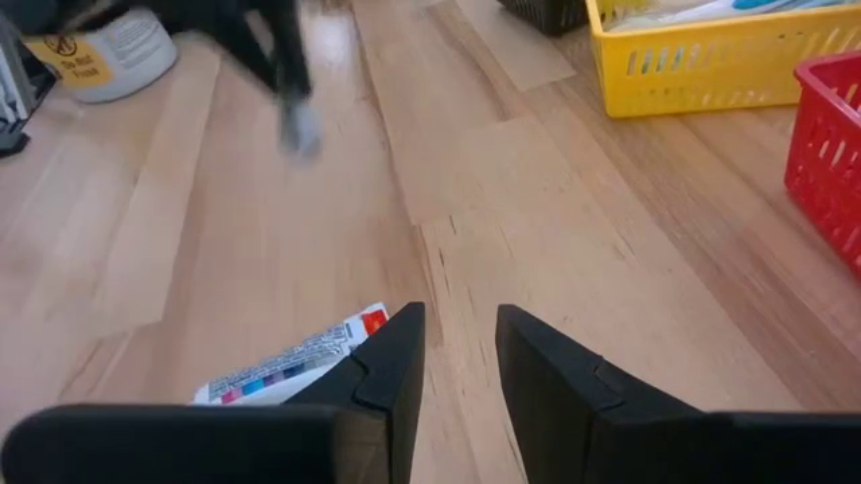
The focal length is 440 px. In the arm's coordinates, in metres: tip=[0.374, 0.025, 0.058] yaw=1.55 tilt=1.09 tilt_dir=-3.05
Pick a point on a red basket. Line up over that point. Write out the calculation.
Red basket: at (824, 167)
Where the gripper would land: (495, 419)
Offset right in the picture ≈ 0.138 m
Offset up in the picture ≈ 0.077 m
Picture right, in the arm's axes = (cos(yaw), sin(yaw)) = (cos(1.55), sin(1.55)) = (0.021, 1.000)
Picture up, in the arm's axes = (-sin(yaw), cos(yaw)) = (-1.000, 0.021)
Move = offset right * picture right + offset up * picture up = 0.138 * (0.021, 1.000) + 0.077 * (-1.000, 0.021) = (-0.074, 0.140) m
Goal = tip + move = (0.374, 0.025) + (-0.074, 0.140) = (0.300, 0.165) m
Length of the move = sqrt((-0.074)^2 + 0.140^2) = 0.158 m
Lined up already (within 0.02 m)? 0.158 >= 0.02, so no
